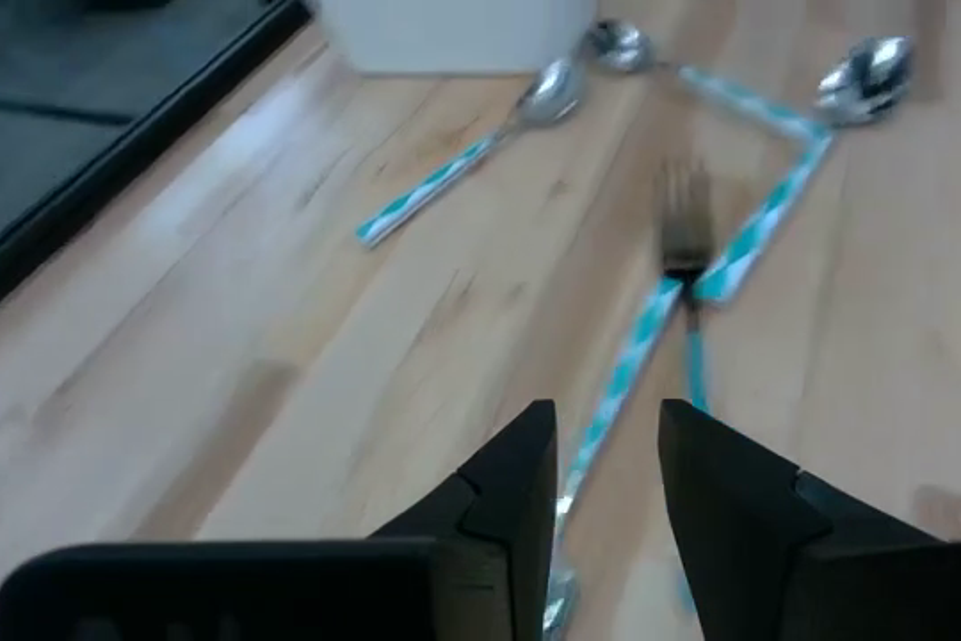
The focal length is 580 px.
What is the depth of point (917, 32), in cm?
35.4
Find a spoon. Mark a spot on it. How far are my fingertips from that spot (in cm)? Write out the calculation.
Where the fingertips would meet: at (609, 427), depth ≈ 11.0 cm
Spoon: at (864, 88), depth ≈ 30.9 cm
Ahead = object depth - fingertip depth = 30.9 - 11.0 = 19.9 cm
Right of the fingertips ≈ 15.6 cm
Down from the fingertips ≈ -14.7 cm
Total distance = √(ahead² + right² + down²) = √(19.9² + 15.6² + (-14.7)²) = 29.2 cm
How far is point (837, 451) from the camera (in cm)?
21.7
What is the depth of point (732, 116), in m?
0.34
